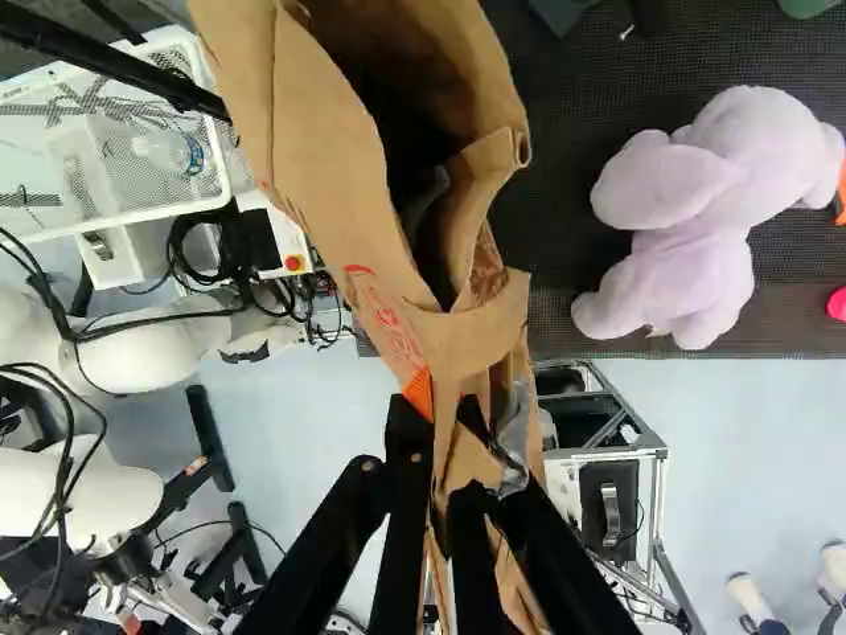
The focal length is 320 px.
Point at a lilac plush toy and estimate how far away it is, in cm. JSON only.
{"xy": [756, 155], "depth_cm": 25.3}
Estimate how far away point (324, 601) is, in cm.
9.4
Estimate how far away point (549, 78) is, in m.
0.407
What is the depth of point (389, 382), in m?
1.316
